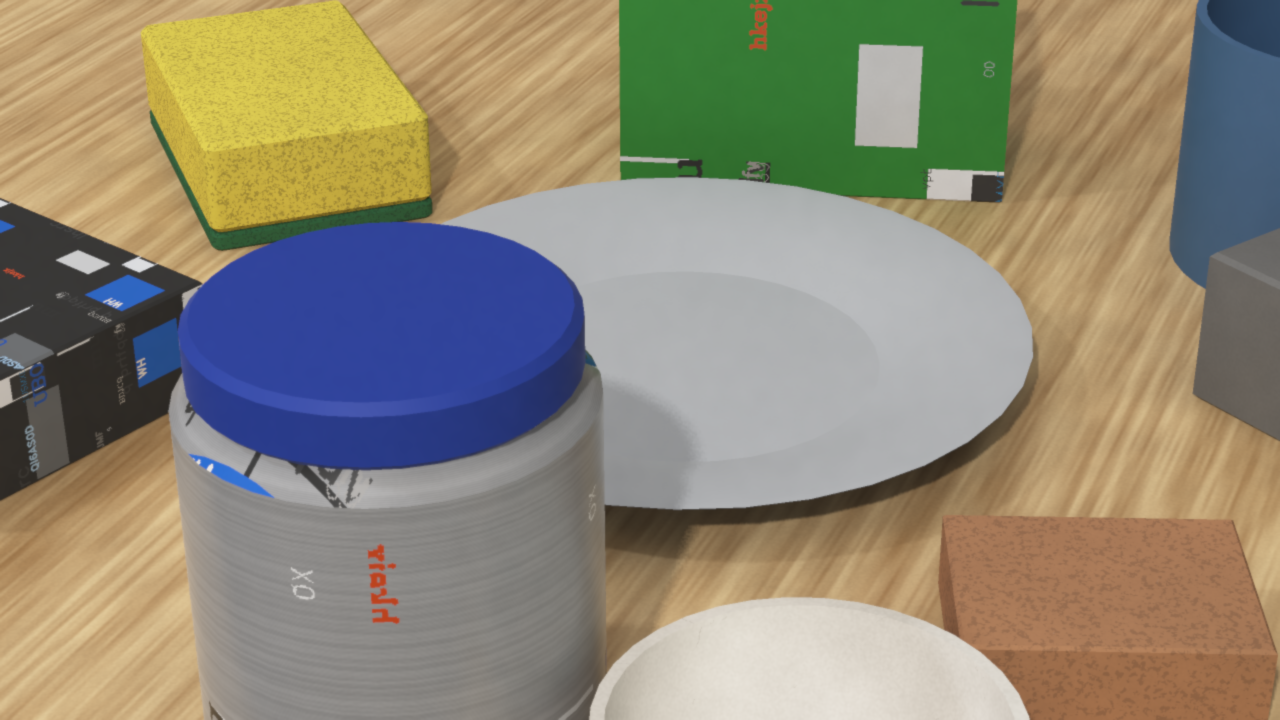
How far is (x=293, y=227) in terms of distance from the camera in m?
0.751

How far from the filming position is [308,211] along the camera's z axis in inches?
29.55

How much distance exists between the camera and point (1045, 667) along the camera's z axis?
52.9 cm

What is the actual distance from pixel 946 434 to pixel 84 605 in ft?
0.728

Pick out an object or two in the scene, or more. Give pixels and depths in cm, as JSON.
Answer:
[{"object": "jar", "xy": [392, 480], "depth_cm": 45.2}, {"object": "plate", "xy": [771, 335], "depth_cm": 68.9}]

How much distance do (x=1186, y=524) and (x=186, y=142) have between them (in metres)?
0.352

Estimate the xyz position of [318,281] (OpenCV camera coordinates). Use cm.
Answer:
(-6.6, -1.6, 48.9)

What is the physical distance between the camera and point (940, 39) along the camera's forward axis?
75.1 centimetres

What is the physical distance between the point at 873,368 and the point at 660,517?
93 mm

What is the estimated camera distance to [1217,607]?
1.772 feet

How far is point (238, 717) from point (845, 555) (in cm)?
17.3

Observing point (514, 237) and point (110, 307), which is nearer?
point (110, 307)

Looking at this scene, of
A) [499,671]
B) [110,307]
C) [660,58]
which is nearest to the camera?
[499,671]

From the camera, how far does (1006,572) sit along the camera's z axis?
553 mm

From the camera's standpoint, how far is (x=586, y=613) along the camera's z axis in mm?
495

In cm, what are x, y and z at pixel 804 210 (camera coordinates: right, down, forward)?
(5.1, -4.6, 73.9)

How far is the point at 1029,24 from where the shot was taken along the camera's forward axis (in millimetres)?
916

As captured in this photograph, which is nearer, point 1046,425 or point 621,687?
point 621,687
